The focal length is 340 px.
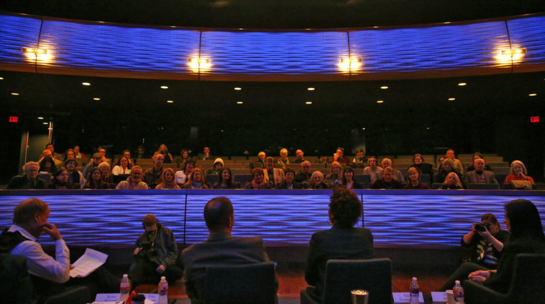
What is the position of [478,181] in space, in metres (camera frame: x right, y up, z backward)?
(3.18, -0.46, -5.22)

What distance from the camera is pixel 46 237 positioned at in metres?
3.81

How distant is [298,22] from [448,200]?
446cm

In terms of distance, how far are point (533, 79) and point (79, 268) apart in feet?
25.7

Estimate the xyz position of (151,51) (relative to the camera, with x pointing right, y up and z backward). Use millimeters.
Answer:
(-2232, 1862, -6273)

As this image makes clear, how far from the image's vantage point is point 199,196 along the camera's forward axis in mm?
4000

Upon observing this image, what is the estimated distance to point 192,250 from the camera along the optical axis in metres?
1.66

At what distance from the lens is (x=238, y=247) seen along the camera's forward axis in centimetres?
166

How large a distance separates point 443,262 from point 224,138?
8.34m

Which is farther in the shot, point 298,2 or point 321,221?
point 298,2

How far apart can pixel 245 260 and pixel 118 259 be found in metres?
2.98

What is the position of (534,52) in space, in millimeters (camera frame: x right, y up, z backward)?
(4446, 1689, -5766)

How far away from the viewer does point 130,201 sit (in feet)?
13.0

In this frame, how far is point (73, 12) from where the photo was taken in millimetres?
6297

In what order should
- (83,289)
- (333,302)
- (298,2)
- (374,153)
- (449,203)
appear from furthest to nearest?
(374,153), (298,2), (449,203), (83,289), (333,302)

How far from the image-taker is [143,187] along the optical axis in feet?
14.7

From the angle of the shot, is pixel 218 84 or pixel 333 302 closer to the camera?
pixel 333 302

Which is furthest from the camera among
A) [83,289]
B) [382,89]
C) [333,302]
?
[382,89]

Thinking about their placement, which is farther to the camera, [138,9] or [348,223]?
[138,9]

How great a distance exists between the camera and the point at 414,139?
10969 mm

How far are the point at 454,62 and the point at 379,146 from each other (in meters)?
5.34

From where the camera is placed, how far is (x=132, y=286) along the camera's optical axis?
3.31 meters

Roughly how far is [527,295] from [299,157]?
6061 mm
